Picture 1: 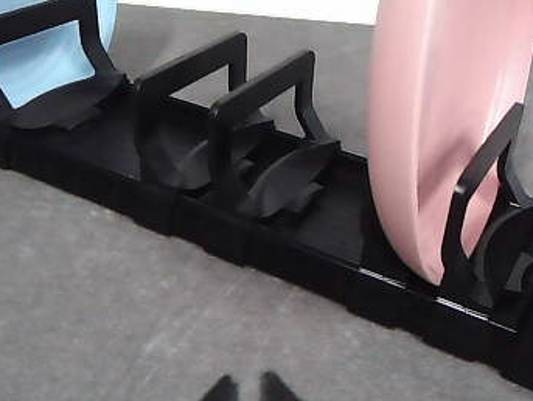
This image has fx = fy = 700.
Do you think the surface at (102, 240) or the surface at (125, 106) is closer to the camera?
the surface at (102, 240)
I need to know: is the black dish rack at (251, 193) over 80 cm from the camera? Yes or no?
no
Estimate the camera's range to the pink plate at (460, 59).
around 35.9 cm
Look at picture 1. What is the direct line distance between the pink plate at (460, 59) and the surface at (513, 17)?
around 4.9 cm
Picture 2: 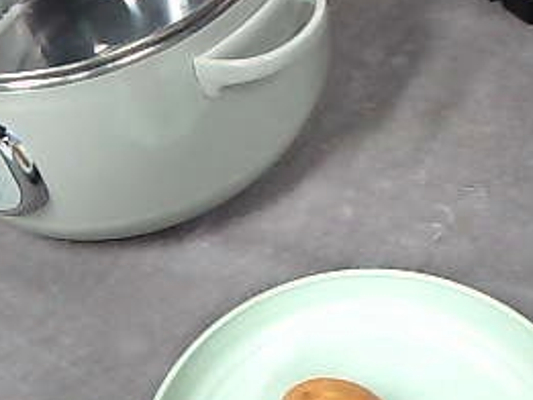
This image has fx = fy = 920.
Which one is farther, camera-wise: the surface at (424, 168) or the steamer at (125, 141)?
the surface at (424, 168)
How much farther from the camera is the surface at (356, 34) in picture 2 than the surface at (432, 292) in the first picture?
29.0 cm
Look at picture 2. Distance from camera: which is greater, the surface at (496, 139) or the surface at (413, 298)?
the surface at (496, 139)
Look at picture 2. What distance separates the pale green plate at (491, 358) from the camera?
around 42.7 cm
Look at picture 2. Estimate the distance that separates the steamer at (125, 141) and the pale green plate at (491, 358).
around 19.6 cm
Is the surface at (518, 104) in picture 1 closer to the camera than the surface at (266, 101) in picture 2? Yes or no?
yes
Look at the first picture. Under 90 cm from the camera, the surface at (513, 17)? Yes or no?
yes
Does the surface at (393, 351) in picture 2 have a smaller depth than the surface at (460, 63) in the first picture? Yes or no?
no
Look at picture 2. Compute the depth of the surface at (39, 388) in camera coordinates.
around 46.8 cm
